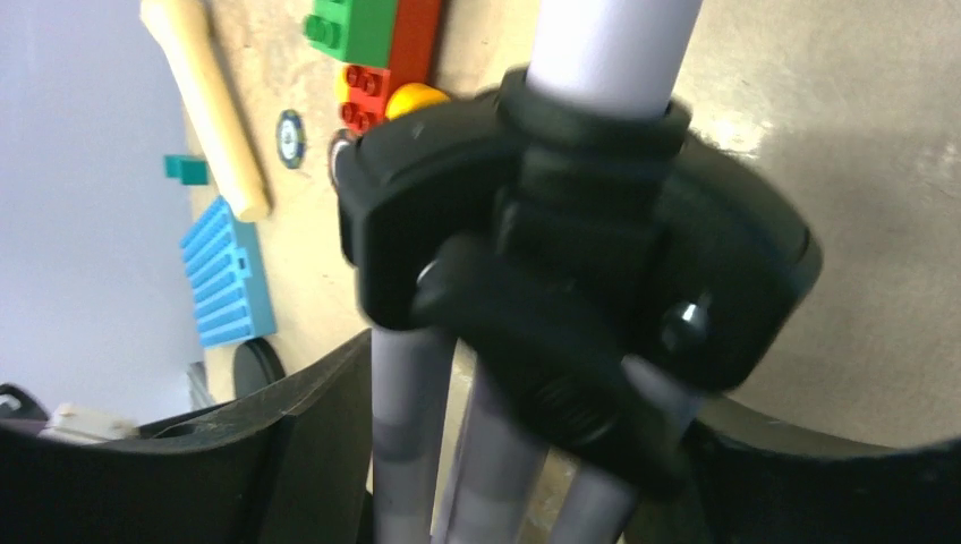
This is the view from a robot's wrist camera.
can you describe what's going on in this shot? a black plastic joint with grey tubes, like part of a tripod, fills the middle of the view very close to the camera. behind it on a tan surface are some toy bricks, a pale wooden stick, a ribbed blue plastic piece and a few other small items. dark gripper parts show along the bottom edge.
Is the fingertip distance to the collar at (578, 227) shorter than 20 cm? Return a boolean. True
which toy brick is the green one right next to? the red brick
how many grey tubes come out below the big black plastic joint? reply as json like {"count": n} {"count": 3}
